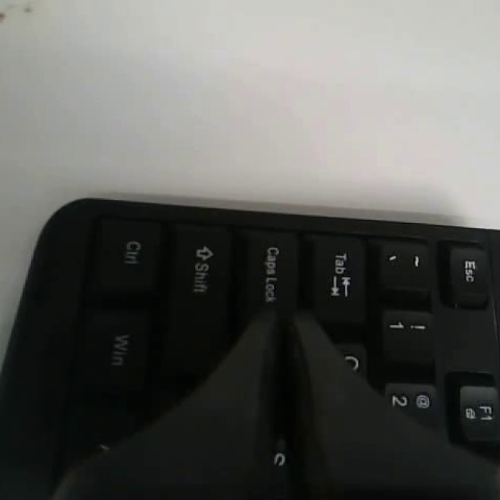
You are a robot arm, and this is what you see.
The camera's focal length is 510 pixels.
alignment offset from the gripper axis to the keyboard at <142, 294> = Left 0.036 meters / up 0.011 meters
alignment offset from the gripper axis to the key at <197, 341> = Left 0.021 meters / up 0.001 meters
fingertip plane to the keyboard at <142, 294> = 0.018 meters
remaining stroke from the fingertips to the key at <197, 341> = 0.012 meters
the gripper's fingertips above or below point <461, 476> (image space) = Above
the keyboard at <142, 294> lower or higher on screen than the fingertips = Higher
